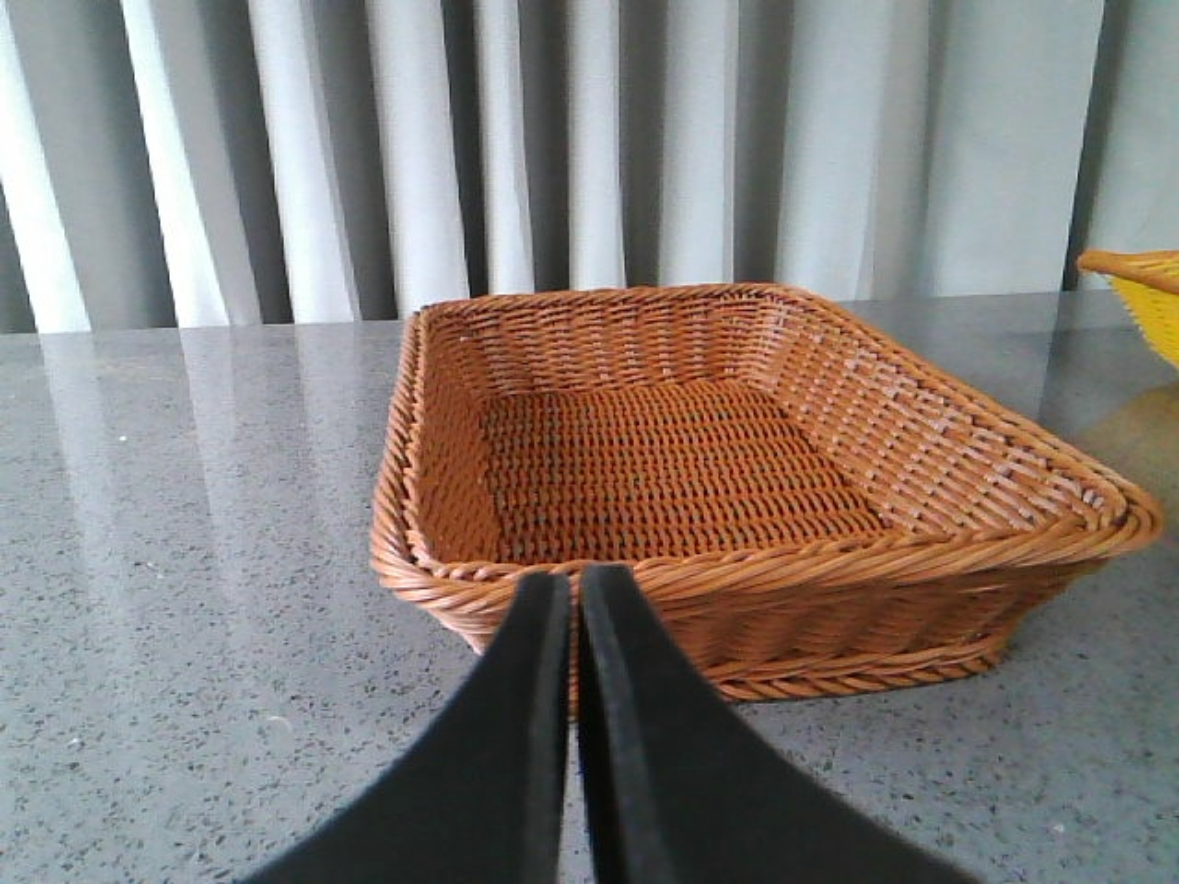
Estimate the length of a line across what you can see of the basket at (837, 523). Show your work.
Physical size ≈ 24.9 cm
Opposite edges: (390, 422), (1107, 557)
Size in the image = √((1107 − 390)² + (557 − 422)²) = 730 px
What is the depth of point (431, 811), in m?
0.065
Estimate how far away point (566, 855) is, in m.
0.251
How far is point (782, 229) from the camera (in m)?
0.776
